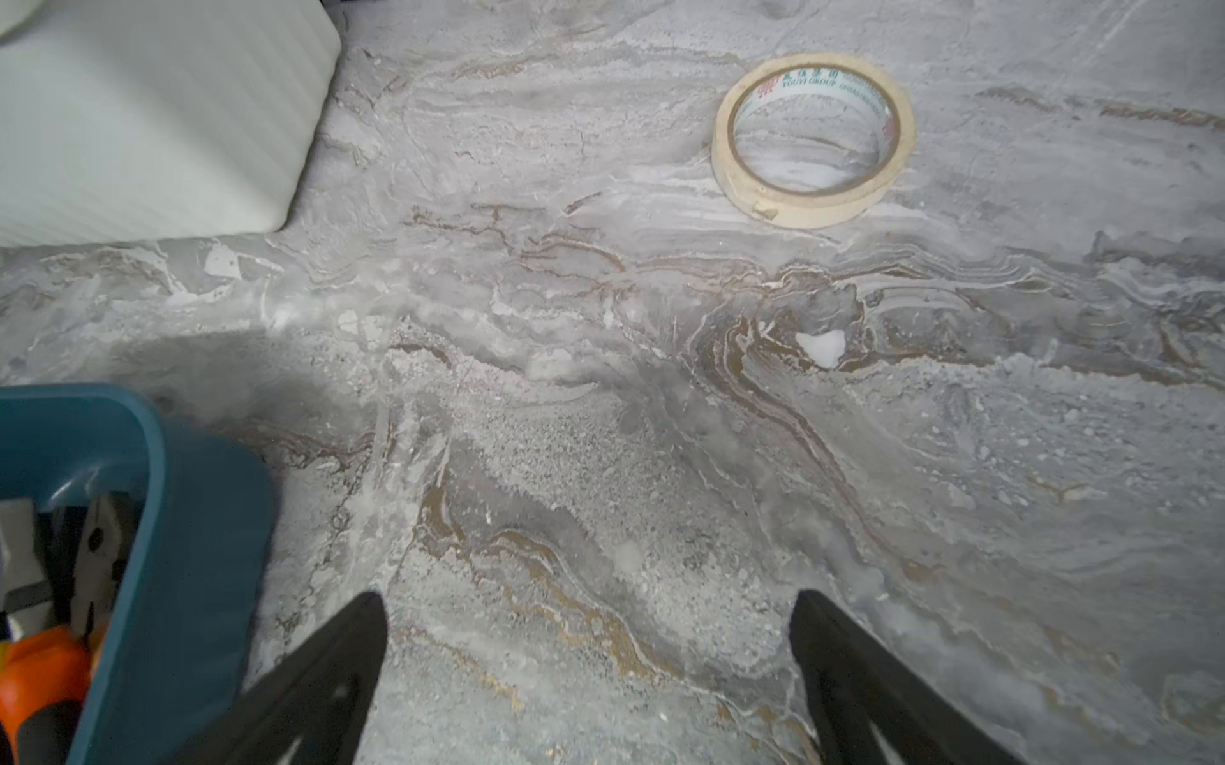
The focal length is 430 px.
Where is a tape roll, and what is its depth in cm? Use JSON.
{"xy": [836, 75], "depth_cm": 23.9}
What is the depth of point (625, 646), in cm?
17.4
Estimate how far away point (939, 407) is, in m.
0.186
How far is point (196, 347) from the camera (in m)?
0.257
